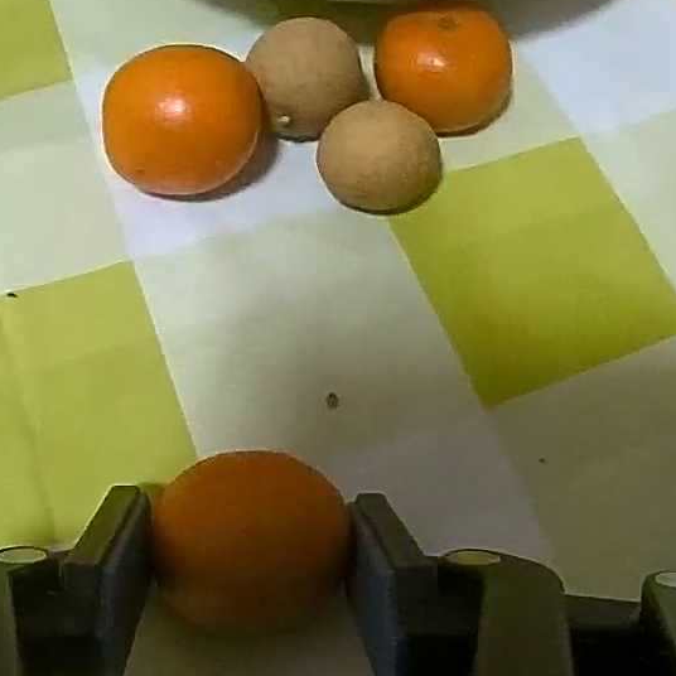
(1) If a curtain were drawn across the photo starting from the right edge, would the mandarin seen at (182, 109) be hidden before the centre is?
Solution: No.
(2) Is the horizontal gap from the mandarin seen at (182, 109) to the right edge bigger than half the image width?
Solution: Yes.
